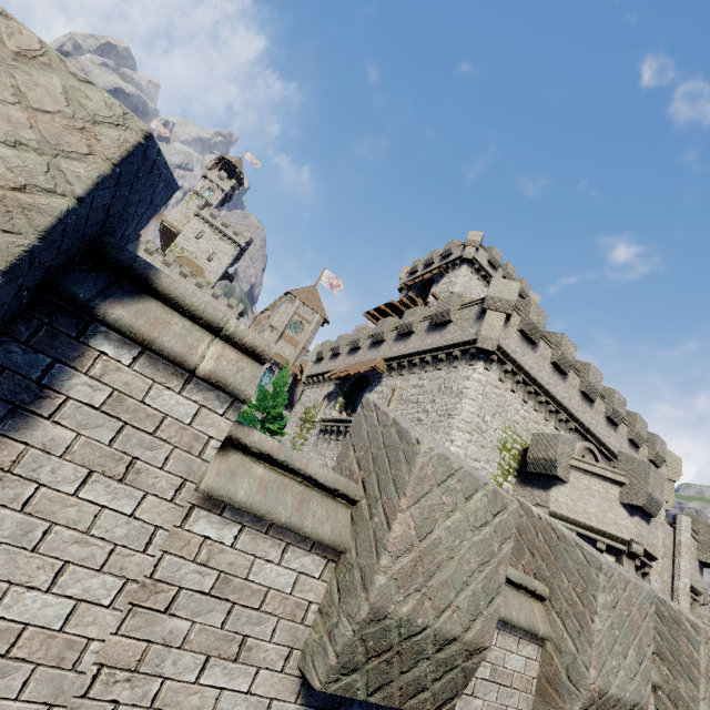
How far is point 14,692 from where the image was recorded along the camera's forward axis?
70.0 inches

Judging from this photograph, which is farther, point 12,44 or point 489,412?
point 489,412

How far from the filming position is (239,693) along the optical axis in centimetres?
233

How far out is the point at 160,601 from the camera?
2.17 metres

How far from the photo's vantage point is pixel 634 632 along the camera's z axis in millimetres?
4074

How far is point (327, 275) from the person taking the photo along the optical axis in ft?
180

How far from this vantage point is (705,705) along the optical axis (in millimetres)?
4781

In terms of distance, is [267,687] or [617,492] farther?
[617,492]

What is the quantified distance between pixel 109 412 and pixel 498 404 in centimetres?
1676

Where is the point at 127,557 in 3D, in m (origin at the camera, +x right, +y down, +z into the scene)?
(-1.34, 1.19, 2.09)

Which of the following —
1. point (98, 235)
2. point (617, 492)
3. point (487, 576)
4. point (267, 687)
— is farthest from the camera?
point (617, 492)

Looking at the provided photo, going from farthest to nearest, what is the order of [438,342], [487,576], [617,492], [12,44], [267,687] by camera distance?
[438,342] → [617,492] → [487,576] → [267,687] → [12,44]

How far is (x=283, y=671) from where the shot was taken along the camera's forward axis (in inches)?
98.2

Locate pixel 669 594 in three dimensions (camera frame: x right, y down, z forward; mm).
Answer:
(13898, 10565, 15688)

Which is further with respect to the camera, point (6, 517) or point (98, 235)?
point (98, 235)

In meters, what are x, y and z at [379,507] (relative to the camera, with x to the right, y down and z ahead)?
(0.20, 1.20, 2.78)

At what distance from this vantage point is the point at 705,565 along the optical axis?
17016 millimetres

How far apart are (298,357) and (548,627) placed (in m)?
44.5

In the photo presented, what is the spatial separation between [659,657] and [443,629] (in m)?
5.30

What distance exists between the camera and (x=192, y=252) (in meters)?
66.9

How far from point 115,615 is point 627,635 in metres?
5.12

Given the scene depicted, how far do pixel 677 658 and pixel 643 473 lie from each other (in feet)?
38.1

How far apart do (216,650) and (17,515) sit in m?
1.45
